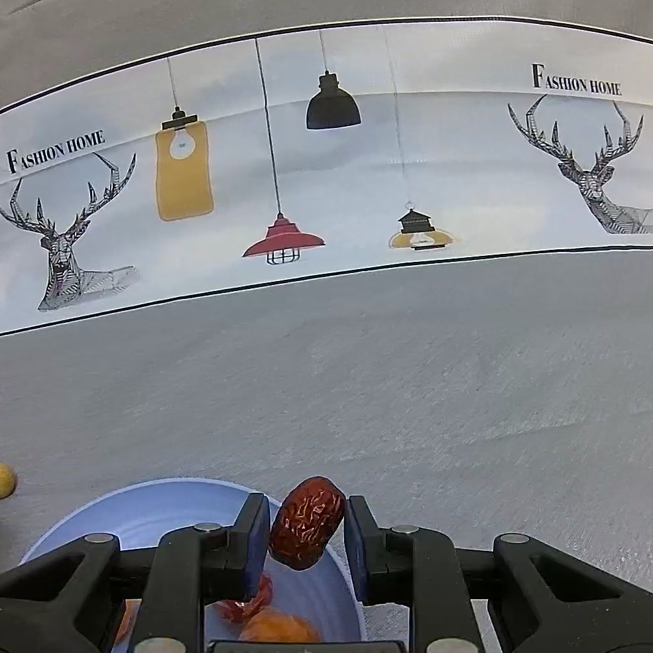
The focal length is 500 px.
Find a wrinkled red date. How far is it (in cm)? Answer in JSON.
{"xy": [307, 520], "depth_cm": 13.9}
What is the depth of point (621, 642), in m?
0.051
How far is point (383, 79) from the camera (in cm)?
45.6
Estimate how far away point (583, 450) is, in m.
0.274
